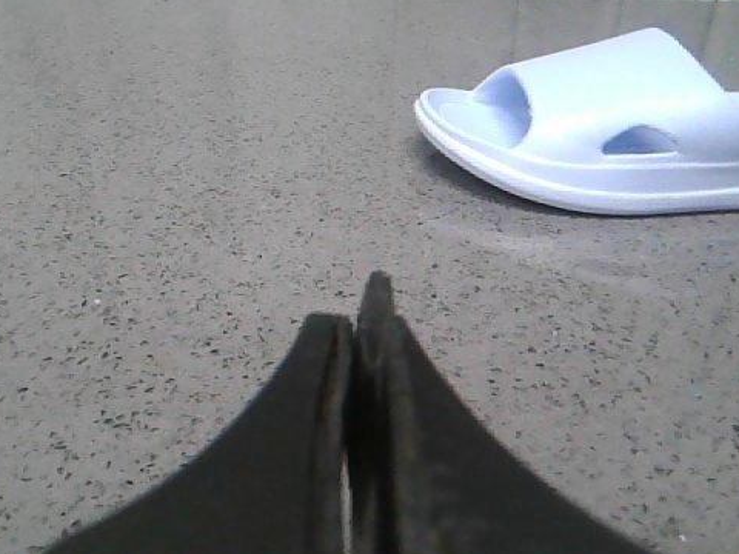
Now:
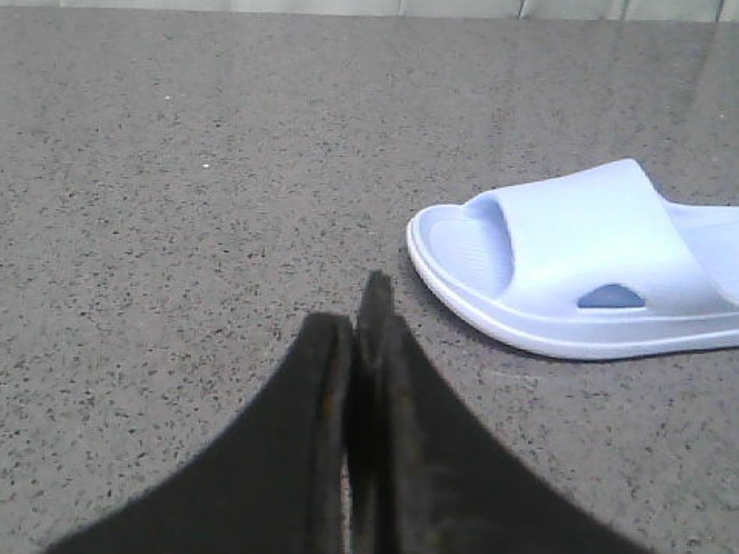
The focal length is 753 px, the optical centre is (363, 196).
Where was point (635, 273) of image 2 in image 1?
[664, 113]
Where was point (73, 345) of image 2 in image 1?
[48, 197]
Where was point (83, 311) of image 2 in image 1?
[62, 173]
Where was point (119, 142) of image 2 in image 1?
[109, 64]
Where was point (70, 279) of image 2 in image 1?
[49, 151]
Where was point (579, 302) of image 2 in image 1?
[604, 147]
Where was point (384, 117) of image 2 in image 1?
[385, 54]
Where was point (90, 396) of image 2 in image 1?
[64, 233]
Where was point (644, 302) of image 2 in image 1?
[675, 146]
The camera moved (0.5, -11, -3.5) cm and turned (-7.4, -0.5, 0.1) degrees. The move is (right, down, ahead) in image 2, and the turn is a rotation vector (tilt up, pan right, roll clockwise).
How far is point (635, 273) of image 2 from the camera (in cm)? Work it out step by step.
Same point in image 1: (664, 113)
Lens distortion: small
With the camera's turn undone = (664, 113) rotated by (7.4, 0.5, -0.1) degrees = (678, 12)
Parallax in y = 12 - 273 = -261 px
Pixels from centre = 12 - 196 = -184 px
Depth = (focal length · move down - pixels from centre · move ahead) / parallax = (753 · (-11) - (-184) · (-3.5)) / (-261) = (-8283 - 644) / (-261) = -8927 / (-261) = 34.2 cm
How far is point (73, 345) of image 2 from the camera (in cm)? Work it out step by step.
Same point in image 1: (48, 197)
Lens distortion: small
With the camera's turn undone = (48, 197) rotated by (7.4, 0.5, -0.1) degrees = (53, 100)
Parallax in y = 100 - 345 = -245 px
Pixels from centre = 100 - 196 = -96 px
Depth = (focal length · move down - pixels from centre · move ahead) / parallax = (753 · (-11) - (-96) · (-3.5)) / (-245) = (-8283 - 336) / (-245) = -8619 / (-245) = 35.2 cm
